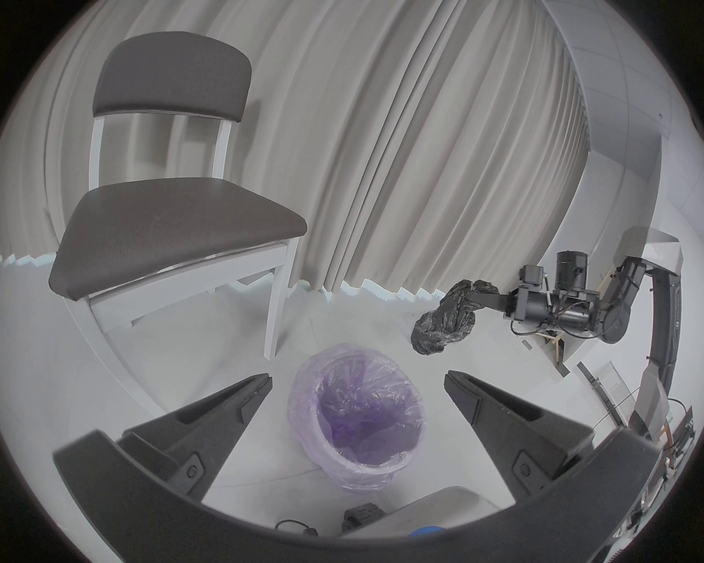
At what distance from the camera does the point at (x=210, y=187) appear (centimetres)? 32.4 cm.
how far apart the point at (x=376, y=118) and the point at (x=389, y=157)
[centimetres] 14.9 cm.
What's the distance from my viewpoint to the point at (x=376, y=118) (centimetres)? 51.0 cm.
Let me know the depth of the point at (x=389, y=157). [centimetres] 61.1 cm.
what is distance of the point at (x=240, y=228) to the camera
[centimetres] 22.4 cm.
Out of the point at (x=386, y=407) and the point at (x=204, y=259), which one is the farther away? The point at (x=386, y=407).
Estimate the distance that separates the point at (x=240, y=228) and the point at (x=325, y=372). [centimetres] 27.9 cm.
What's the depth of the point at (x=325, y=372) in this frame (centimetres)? 33.0 cm.
